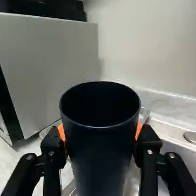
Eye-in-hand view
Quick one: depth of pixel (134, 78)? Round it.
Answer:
It's about 0.52 m away.
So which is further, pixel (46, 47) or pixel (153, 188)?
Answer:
Pixel (46, 47) is further.
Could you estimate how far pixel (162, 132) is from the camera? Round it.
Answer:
It's 0.39 m away.
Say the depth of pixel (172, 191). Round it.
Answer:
About 0.10 m.
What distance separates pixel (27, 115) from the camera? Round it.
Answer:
0.33 m, roughly.
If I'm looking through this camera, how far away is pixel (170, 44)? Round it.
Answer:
I'd estimate 0.41 m.
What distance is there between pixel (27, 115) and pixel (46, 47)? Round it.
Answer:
Estimated: 0.18 m.
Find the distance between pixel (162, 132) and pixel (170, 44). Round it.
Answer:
Around 0.28 m, point to point.
